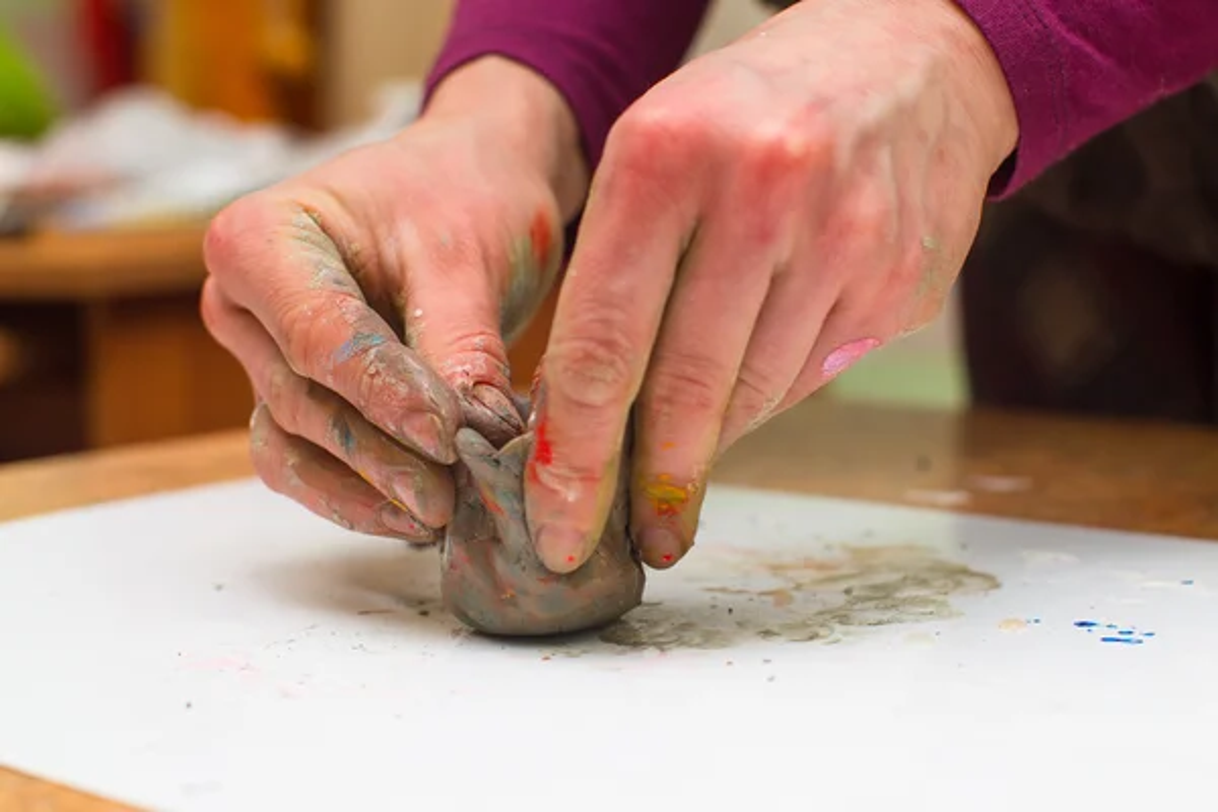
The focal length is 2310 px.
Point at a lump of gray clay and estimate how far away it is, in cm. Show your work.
Pixel: (510, 557)
Edges: (457, 496), (610, 622)
Span in the image = sqrt((610 - 457)^2 + (622 - 496)^2) = 198 px
Physical span: about 4.1 cm
Distance = focal length * physical span / span in the image = 2310 * 4.1 / 198 = 47.8 cm
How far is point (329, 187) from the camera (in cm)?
55.0
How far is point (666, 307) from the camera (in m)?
0.459
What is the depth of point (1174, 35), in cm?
51.9
